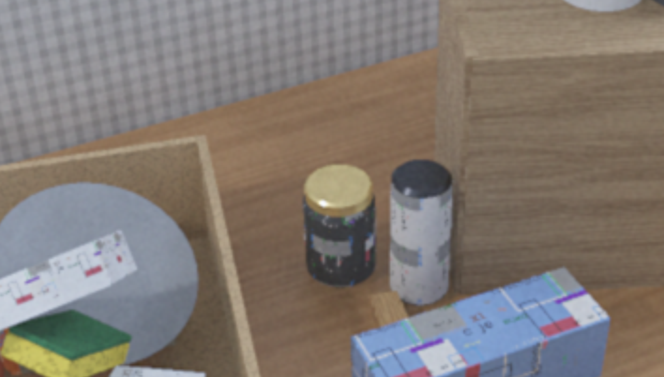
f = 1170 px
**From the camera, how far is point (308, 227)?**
1068 millimetres

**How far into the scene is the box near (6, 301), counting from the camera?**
842 millimetres

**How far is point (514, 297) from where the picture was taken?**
985 millimetres

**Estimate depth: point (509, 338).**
948 millimetres

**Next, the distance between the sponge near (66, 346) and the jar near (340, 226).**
289 millimetres

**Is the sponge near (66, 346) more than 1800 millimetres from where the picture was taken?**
No

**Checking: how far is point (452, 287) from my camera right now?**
1097 millimetres

